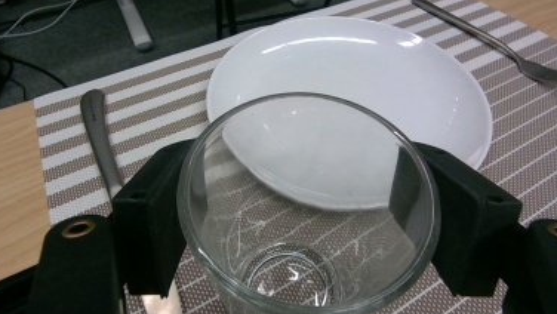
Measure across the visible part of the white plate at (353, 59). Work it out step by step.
True size: about 19.9 cm
Opposite edges: (222, 58), (487, 106)
Size in the image = sqrt((487 - 222)^2 + (106 - 58)^2) = 269 px
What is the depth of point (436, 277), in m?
0.17
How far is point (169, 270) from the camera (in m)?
0.08
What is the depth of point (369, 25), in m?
0.29
